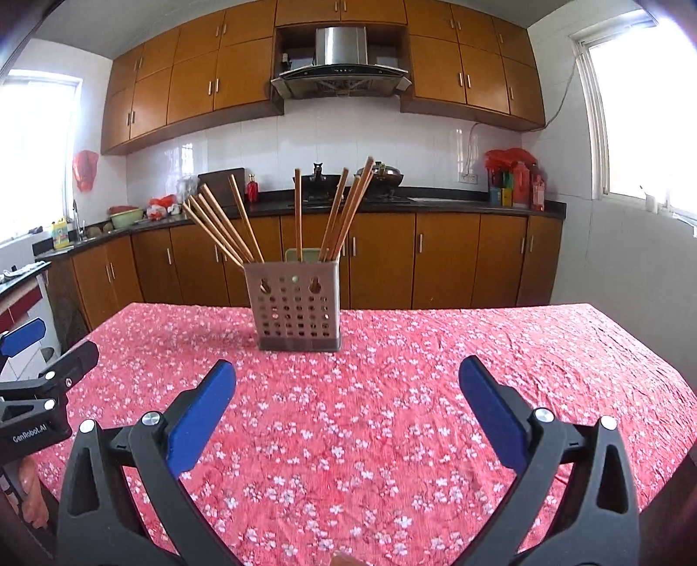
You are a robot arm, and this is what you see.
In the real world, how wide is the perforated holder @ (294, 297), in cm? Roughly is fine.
12 centimeters
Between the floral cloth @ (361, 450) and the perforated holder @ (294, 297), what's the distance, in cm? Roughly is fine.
21 centimeters
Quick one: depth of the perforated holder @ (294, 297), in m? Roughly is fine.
0.35 meters
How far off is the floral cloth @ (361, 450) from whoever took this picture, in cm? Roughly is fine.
22 centimeters
